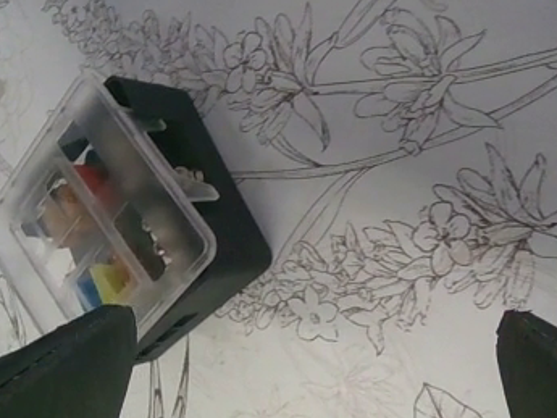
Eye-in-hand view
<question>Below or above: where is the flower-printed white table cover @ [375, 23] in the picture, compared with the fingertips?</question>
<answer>above</answer>
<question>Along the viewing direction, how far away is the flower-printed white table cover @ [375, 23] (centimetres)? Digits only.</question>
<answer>20.5</answer>
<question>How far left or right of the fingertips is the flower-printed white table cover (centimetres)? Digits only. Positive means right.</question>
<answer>2.2</answer>
